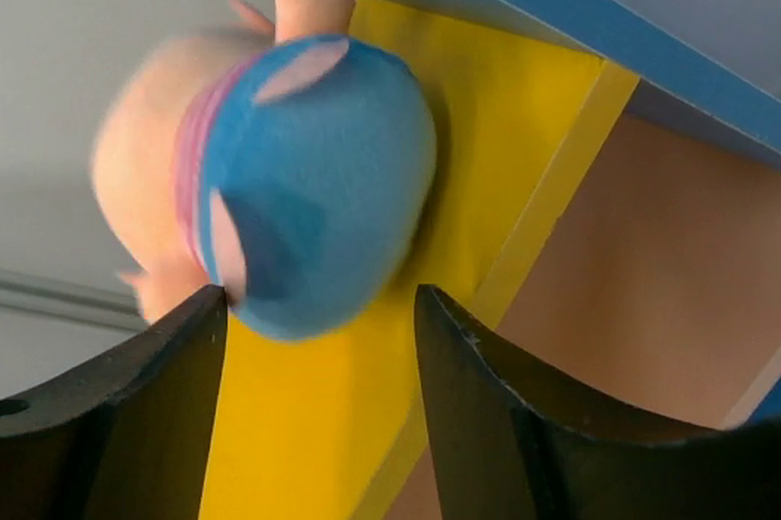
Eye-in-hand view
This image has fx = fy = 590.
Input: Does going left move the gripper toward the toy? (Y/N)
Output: Y.
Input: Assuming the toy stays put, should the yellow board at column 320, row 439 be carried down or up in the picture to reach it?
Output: Up.
